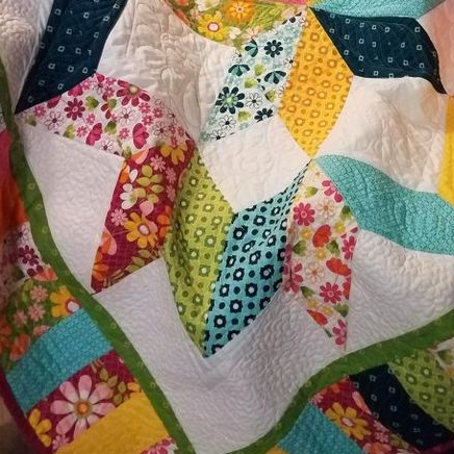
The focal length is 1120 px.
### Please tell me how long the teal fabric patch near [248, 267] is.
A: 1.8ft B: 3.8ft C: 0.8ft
C: 0.8ft

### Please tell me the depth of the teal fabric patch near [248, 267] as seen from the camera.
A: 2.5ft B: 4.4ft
B: 4.4ft

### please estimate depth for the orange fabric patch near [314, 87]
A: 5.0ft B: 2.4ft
A: 5.0ft

